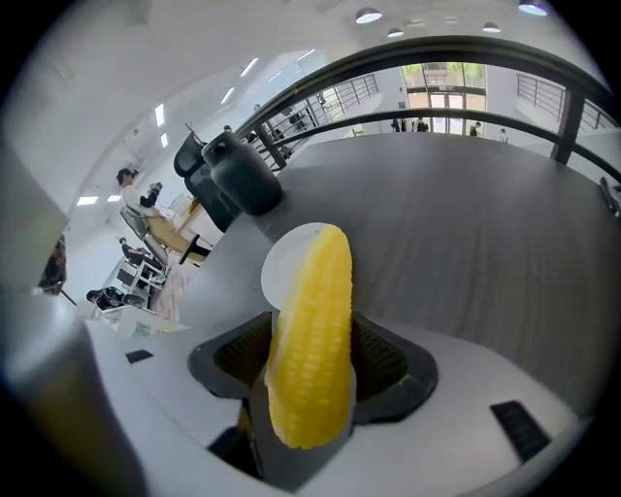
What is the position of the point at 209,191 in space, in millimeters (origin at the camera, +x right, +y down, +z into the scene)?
(-674, -351, 809)

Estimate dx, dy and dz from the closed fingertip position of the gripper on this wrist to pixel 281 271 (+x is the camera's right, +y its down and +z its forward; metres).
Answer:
(-0.042, -0.012, 0.121)

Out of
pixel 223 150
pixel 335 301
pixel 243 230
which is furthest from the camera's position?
pixel 243 230

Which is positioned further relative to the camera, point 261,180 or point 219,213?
point 219,213

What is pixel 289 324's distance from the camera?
3.03 inches

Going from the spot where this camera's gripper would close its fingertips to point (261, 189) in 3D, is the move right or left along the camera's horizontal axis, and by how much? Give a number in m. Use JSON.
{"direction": "left", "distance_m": 0.120}

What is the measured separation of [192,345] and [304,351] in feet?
1.122

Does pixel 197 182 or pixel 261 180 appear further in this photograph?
pixel 197 182

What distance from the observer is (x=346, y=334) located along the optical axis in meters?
0.079

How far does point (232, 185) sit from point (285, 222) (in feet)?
0.523

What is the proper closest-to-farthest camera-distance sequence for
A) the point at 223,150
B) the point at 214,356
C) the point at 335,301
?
the point at 214,356 < the point at 335,301 < the point at 223,150

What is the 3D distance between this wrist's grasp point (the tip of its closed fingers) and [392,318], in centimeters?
9.3

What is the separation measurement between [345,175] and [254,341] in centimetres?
33.9

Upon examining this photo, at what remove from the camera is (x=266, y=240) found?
311mm

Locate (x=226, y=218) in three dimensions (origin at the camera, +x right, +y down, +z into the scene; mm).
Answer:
(-602, -187, 933)

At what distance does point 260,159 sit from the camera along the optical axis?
1.037 feet

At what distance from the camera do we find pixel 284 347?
2.76 inches

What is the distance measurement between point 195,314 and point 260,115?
2.973ft

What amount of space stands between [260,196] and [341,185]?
0.652 ft

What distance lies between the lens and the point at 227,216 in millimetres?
921

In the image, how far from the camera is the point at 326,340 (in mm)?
74

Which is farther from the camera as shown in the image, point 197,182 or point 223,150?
point 197,182

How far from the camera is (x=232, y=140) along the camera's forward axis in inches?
10.33

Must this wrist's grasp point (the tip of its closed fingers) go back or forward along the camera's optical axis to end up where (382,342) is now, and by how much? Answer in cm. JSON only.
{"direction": "back", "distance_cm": 4.9}

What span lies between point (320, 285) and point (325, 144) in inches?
22.06

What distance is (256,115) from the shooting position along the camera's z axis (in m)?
0.613

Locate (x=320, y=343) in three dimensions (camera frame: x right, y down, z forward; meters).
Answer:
(0.004, 0.054, 0.072)
